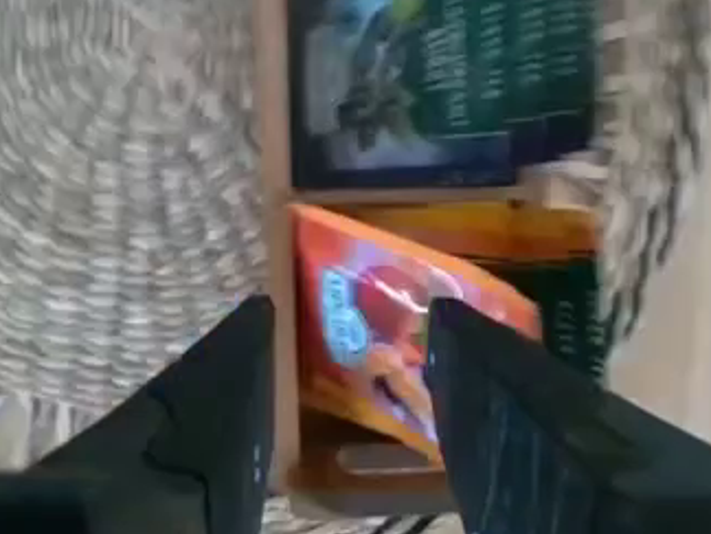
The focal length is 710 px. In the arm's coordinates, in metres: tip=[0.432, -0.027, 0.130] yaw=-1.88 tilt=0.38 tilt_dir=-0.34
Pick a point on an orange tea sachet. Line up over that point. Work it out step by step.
Orange tea sachet: at (402, 339)
Going straight down, the gripper lands at: (324, 309)
Error right in the picture ≈ 0.019 m
Error up in the picture ≈ -0.007 m
Picture right, in the arm's axes = (cos(yaw), sin(yaw)) = (cos(-1.88), sin(-1.88)) = (-0.304, -0.953)
Picture up, in the arm's axes = (-sin(yaw), cos(yaw)) = (0.953, -0.304)
Move = error right * picture right + error up * picture up = 0.019 * (-0.304, -0.953) + (-0.007) * (0.953, -0.304) = (-0.012, -0.016) m
Goal = tip + move = (0.432, -0.027) + (-0.012, -0.016) = (0.420, -0.043) m
Distance to move = sqrt((-0.012)^2 + (-0.016)^2) = 0.02000 m
Lined up to begin with (within 0.02 m)? 0.02000 >= 0.02, so no
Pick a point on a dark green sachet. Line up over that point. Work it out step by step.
Dark green sachet: at (466, 60)
Going straight down, the gripper lands at: (324, 309)
Error right in the picture ≈ 0.035 m
Error up in the picture ≈ 0.064 m
Picture right, in the arm's axes = (cos(yaw), sin(yaw)) = (cos(-1.88), sin(-1.88)) = (-0.304, -0.953)
Picture up, in the arm's axes = (-sin(yaw), cos(yaw)) = (0.953, -0.304)
Move = error right * picture right + error up * picture up = 0.035 * (-0.304, -0.953) + 0.064 * (0.953, -0.304) = (0.050, -0.053) m
Goal = tip + move = (0.432, -0.027) + (0.050, -0.053) = (0.482, -0.080) m
Distance to move = sqrt(0.050^2 + (-0.053)^2) = 0.073 m
Lined up to begin with (within 0.02 m)? 0.073 >= 0.02, so no
